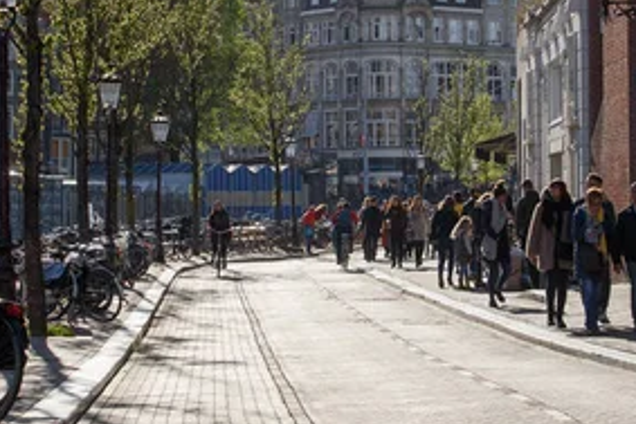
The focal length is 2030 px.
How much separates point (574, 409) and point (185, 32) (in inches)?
1878

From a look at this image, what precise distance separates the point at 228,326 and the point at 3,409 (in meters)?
16.7

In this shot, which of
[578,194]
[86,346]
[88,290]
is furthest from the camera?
[578,194]

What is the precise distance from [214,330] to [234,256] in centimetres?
4105

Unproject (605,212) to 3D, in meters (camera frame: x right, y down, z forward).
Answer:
(3.40, 0.00, 23.86)

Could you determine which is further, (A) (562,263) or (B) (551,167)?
(B) (551,167)

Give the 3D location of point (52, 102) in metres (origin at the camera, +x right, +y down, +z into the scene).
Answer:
(-5.44, -2.26, 41.81)

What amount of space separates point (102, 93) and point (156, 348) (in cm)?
1459

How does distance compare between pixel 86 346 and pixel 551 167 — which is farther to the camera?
pixel 551 167

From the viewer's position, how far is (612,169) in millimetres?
36841

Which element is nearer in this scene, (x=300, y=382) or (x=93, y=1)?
(x=300, y=382)

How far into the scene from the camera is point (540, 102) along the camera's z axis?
5288 cm

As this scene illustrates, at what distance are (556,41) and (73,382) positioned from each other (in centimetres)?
3251

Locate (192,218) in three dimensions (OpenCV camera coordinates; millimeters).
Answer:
(-4482, 238, 72514)

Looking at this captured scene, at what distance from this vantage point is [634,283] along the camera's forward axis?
76.6ft

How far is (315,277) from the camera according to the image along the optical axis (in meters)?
49.9

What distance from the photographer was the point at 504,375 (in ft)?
60.6

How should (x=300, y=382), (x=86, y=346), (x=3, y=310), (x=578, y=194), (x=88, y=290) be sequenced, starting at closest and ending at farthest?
(x=3, y=310) < (x=300, y=382) < (x=86, y=346) < (x=88, y=290) < (x=578, y=194)

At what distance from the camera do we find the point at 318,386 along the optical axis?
698 inches

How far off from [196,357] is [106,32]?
1379 cm

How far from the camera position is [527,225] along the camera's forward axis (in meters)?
33.5

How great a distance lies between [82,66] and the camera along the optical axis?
3416 cm

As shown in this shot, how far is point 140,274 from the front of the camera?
4340 centimetres
